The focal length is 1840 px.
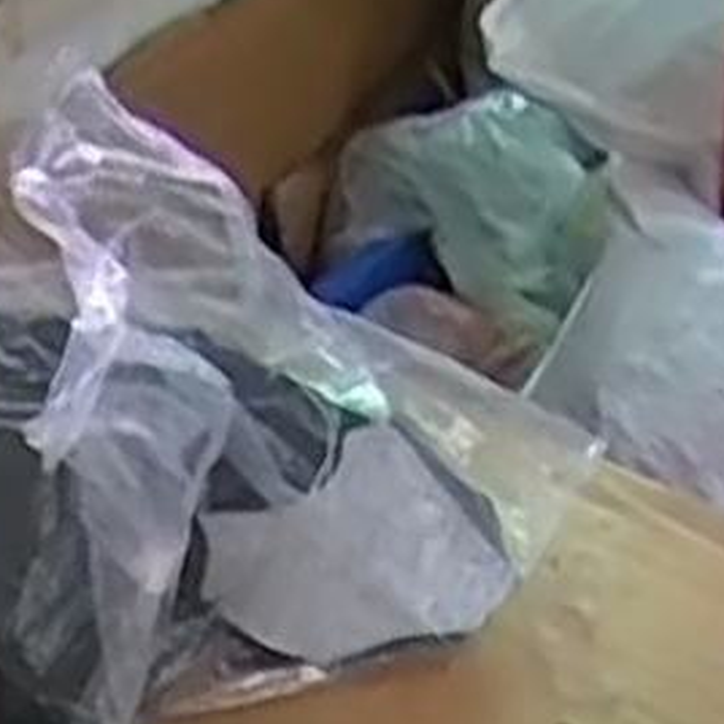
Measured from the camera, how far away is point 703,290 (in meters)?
1.015

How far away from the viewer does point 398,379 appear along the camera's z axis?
800 millimetres

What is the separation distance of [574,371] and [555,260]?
0.862 ft

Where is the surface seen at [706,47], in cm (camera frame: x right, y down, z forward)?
(20.8, -18.8, 112.5)

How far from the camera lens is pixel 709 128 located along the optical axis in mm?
1106

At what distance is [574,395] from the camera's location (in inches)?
41.49

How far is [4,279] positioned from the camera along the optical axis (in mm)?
690

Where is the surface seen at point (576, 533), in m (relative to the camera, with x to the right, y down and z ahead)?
(0.098, 0.078, 0.831)

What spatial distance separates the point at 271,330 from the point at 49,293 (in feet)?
0.311

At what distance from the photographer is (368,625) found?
0.739 metres

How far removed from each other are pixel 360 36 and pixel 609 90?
26.2 cm

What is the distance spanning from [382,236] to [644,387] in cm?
39.3

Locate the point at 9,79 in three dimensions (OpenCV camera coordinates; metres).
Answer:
(-0.196, -0.156, 1.046)

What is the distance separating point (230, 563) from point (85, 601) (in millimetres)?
90

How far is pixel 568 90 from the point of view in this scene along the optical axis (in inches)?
45.17

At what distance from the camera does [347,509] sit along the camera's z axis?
2.374ft

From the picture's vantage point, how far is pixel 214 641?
0.730 metres
